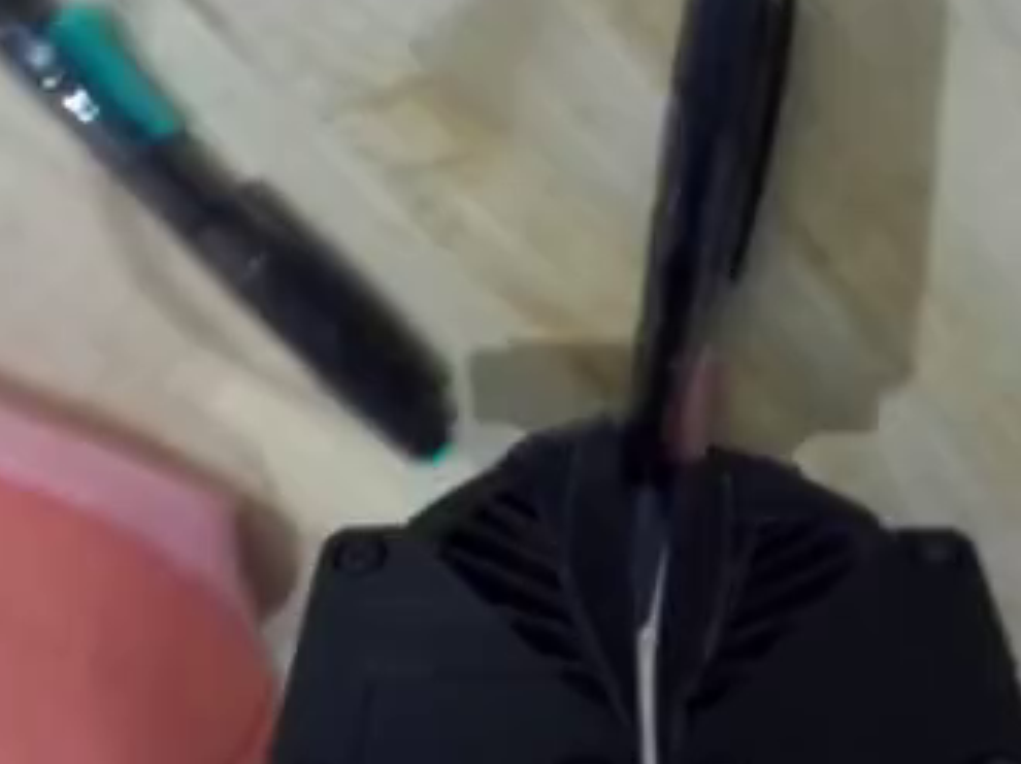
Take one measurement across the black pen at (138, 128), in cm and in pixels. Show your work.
Actual size ≈ 1.4 cm
Edges: (105, 163), (168, 99)
Size in pixels = √((168 − 105)² + (163 − 99)²) = 90 px
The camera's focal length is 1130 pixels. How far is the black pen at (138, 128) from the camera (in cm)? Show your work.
Distance = focal length × actual size / size in pixels = 1130 × 1.4 / 90 = 17.6 cm
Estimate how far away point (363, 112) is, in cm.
17.8
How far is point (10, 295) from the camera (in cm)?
19.8
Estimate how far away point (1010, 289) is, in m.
0.19
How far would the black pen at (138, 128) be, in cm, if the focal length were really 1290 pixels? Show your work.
Distance = focal length × actual size / size in pixels = 1290 × 1.4 / 90 = 20.1 cm
